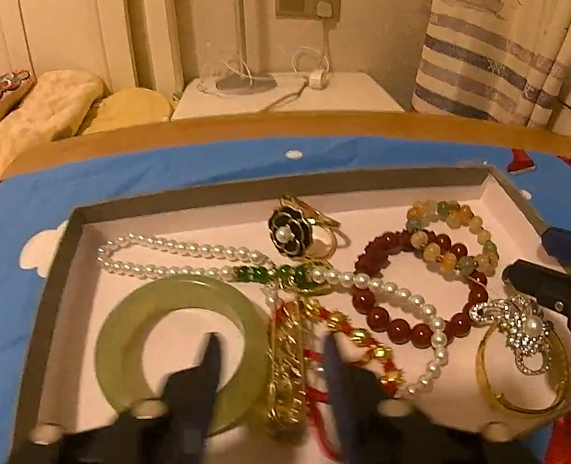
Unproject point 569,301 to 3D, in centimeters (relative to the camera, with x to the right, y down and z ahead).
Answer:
(12.9, 2.8, 11.9)

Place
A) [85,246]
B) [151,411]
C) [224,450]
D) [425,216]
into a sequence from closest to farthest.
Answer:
[151,411], [224,450], [85,246], [425,216]

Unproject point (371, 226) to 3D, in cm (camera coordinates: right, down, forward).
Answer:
(5.5, -0.4, 22.0)

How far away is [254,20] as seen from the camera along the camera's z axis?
2.723 ft

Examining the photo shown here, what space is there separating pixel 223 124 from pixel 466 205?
0.230 m

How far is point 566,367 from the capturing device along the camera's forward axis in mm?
134

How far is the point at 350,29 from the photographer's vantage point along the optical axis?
86.6 cm

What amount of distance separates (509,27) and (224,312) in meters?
0.786

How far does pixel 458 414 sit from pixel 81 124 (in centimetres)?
88.3

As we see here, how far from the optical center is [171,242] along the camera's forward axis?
20.0 cm

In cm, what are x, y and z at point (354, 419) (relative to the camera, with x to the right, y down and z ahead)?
(1.7, 4.4, 7.4)

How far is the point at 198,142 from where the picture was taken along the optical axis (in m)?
0.294

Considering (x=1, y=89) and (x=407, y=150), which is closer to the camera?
(x=407, y=150)

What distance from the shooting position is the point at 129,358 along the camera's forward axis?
143 millimetres

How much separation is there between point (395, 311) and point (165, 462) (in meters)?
0.133

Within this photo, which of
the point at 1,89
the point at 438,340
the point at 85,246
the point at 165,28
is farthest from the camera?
the point at 165,28

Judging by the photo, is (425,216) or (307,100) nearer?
(425,216)

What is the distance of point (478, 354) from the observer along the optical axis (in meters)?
0.148

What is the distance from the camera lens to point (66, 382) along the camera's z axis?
13.2 centimetres

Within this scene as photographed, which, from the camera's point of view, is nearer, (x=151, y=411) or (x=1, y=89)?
(x=151, y=411)

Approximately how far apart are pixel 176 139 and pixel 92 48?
0.759 meters

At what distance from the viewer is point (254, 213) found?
0.215 m

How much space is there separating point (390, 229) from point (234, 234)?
0.098 m
